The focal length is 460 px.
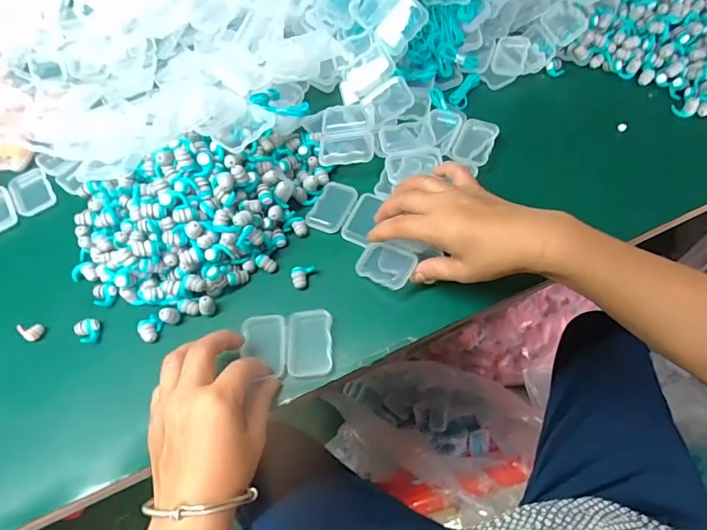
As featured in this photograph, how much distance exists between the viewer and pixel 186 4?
0.55m

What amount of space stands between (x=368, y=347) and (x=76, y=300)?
0.27 metres

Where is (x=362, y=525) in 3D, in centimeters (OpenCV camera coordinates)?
(1.2, 30.4, 53.3)

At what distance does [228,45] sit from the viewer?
521mm

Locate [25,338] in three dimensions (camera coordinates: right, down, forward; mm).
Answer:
(-285, 64, 423)

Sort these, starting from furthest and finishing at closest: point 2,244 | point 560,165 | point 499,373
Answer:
point 499,373 > point 560,165 > point 2,244

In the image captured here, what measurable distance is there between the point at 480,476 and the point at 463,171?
0.39 metres

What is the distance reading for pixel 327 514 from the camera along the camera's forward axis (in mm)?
546

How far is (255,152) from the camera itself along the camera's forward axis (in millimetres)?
452

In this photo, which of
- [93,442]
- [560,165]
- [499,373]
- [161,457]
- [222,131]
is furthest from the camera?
[499,373]

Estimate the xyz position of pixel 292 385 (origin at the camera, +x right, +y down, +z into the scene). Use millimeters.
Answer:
(-49, 99, 380)

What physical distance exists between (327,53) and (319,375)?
13.83 inches

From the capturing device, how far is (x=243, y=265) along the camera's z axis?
0.43 m

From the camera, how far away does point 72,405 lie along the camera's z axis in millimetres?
396

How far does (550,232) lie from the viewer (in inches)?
12.58

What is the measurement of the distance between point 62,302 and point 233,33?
0.34m

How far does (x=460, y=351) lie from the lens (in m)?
1.01

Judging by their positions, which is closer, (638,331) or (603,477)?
(638,331)

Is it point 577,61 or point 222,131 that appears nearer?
point 222,131

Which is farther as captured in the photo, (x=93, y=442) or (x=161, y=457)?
(x=93, y=442)

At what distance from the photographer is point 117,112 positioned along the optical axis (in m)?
0.49

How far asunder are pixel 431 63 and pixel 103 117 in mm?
362

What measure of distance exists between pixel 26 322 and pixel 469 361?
0.81m
